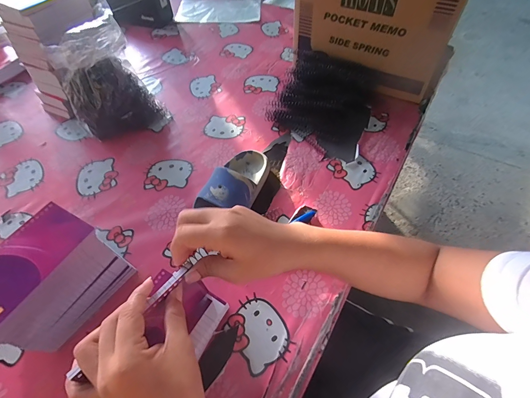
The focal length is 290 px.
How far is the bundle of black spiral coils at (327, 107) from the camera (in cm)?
59.0
